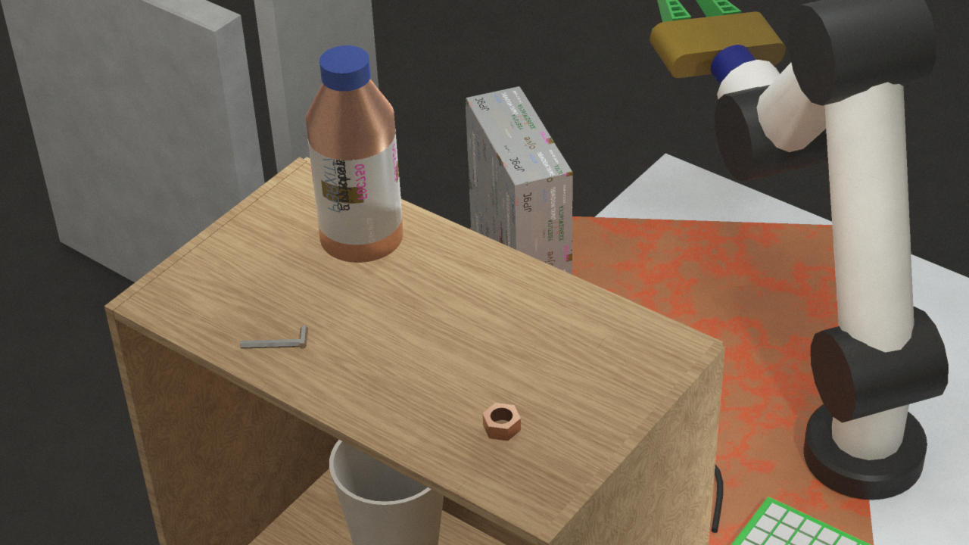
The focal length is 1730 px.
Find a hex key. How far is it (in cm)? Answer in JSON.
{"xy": [278, 343], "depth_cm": 104.7}
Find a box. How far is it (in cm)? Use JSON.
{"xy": [518, 179], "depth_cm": 180.3}
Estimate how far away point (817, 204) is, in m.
3.405
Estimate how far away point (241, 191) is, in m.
2.884
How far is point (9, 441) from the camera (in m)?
2.978
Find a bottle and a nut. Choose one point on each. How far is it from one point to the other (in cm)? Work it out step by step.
Bottle: at (353, 160), depth ≈ 105.5 cm
Nut: at (501, 414), depth ≈ 99.5 cm
Gap in the image plane ≈ 17.5 cm
Depth gap = 105.5 − 99.5 = 6.0 cm
Distance = √(gap in the image plane² + depth gap²) = √(17.5² + 6.0²) = 18.5 cm
